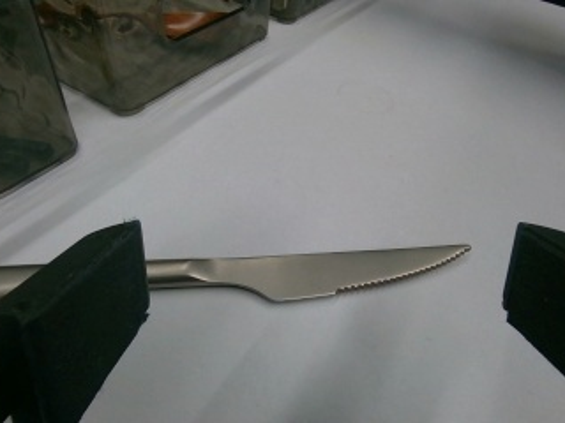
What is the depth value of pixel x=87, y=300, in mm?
69 mm.
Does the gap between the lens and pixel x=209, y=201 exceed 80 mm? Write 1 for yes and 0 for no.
1
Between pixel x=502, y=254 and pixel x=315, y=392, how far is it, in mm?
117 mm.
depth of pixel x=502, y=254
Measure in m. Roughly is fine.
0.18 m.
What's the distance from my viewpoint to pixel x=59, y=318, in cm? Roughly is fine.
6 cm.
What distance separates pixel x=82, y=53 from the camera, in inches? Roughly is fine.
8 in.
